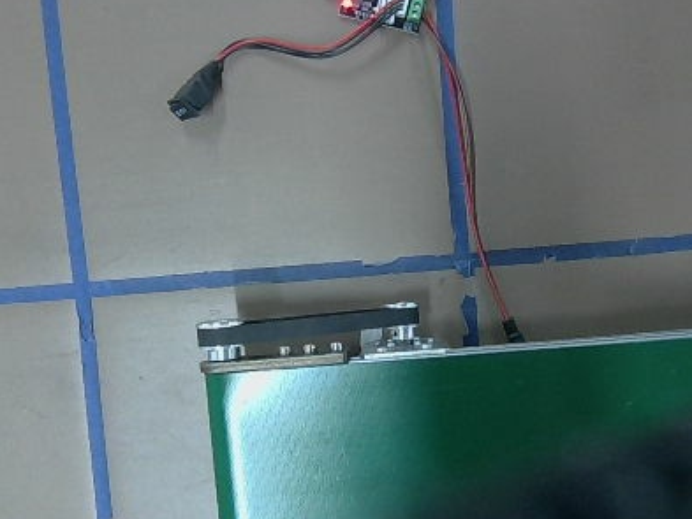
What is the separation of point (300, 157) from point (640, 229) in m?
0.213

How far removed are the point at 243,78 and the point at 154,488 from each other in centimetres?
26.2

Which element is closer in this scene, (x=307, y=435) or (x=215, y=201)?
(x=307, y=435)

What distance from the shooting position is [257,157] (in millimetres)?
507

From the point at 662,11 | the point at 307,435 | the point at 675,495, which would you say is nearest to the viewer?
the point at 675,495

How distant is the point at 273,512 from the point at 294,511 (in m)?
0.012

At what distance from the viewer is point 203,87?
0.493 meters

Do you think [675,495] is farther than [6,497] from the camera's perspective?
No

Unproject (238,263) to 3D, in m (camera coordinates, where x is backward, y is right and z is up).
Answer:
(-0.509, -0.066, -0.002)

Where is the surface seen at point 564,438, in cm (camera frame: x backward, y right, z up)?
(-43.2, 11.7, -9.7)

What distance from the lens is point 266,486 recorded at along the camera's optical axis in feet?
1.447

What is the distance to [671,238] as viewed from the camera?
1.628 feet

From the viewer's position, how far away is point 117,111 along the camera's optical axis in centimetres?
51.0

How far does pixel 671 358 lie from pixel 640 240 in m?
0.095

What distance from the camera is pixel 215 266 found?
0.510 m

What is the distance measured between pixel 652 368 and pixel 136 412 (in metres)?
0.310

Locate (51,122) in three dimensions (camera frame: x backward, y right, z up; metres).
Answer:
(-0.512, -0.180, 0.084)

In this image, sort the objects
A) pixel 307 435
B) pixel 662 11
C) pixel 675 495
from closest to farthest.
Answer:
pixel 675 495 < pixel 307 435 < pixel 662 11

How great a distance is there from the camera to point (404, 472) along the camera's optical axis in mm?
437

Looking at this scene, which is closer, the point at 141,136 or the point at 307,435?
the point at 307,435

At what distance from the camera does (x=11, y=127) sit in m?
0.514

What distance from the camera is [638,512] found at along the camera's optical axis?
0.132 m

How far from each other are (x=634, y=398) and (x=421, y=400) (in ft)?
0.373
